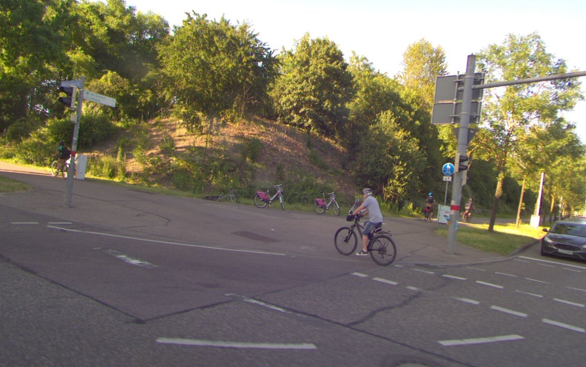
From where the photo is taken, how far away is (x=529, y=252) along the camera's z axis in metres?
15.9

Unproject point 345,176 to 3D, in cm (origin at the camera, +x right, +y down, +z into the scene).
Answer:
(424, -54, 3053)

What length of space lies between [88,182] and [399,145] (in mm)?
20350

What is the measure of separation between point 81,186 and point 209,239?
9.32 m

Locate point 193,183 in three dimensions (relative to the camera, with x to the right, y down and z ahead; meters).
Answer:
(-5.14, 0.01, 20.23)

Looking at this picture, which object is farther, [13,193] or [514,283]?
[13,193]

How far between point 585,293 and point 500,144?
1256 centimetres

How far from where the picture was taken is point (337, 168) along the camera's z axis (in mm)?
31170

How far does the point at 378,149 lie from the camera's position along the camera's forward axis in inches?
1135

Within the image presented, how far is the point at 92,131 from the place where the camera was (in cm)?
2602

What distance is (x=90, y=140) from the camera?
2582 cm

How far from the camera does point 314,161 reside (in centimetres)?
2859

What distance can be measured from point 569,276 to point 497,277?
3176 millimetres

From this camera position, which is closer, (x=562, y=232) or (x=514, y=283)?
(x=514, y=283)

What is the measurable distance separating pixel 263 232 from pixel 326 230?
2802 millimetres

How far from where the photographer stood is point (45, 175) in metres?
18.8

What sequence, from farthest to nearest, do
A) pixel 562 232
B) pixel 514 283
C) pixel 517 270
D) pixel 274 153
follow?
1. pixel 274 153
2. pixel 562 232
3. pixel 517 270
4. pixel 514 283

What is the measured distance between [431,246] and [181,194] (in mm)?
10922

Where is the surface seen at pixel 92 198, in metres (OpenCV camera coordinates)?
(-6.81, 0.47, 13.39)

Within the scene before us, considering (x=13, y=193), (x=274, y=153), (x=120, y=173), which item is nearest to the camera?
(x=13, y=193)

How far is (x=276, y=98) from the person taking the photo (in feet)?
120

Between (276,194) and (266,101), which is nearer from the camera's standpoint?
(276,194)

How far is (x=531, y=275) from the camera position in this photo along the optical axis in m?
9.89
